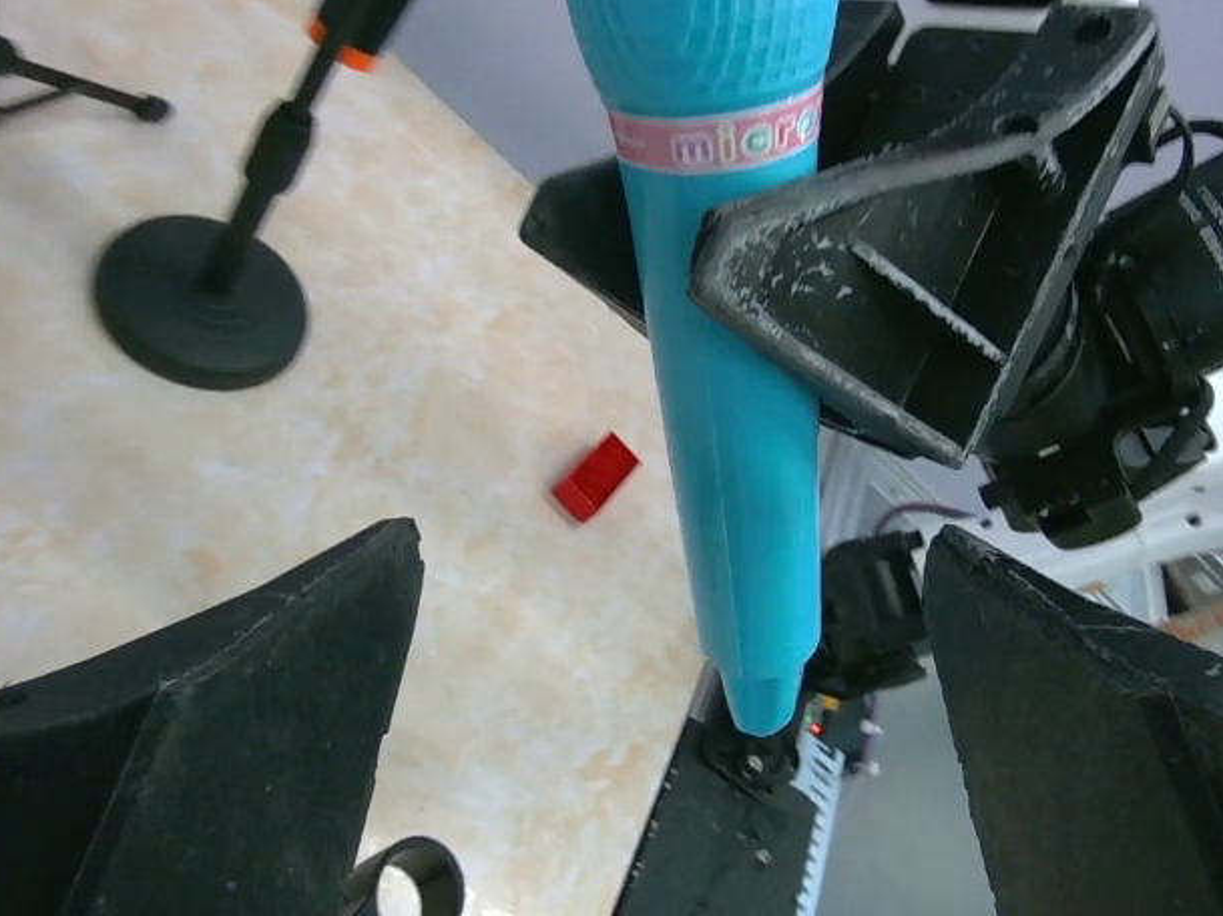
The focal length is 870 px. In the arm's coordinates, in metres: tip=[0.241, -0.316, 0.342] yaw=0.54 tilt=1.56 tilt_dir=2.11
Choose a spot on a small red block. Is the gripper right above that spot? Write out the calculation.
Small red block: pixel (597, 479)
Going straight down, the gripper lands at: (210, 889)
Offset right in the picture ~ 0.159 m
Offset up in the picture ~ 0.266 m
Picture right, in the arm's axes = (cos(yaw), sin(yaw)) = (cos(0.54), sin(0.54)) = (0.858, 0.514)
Picture up, in the arm's axes = (-sin(yaw), cos(yaw)) = (-0.514, 0.858)
Move = offset right * picture right + offset up * picture up = 0.159 * (0.858, 0.514) + 0.266 * (-0.514, 0.858) = (0.000, 0.310) m
Target = tip + move = (0.241, -0.316) + (0.000, 0.310) = (0.241, -0.006) m
Distance to move = sqrt(0.000**2 + 0.310**2) = 0.310 m
Lined up (within 0.02 m)? 0.310 >= 0.02, so no
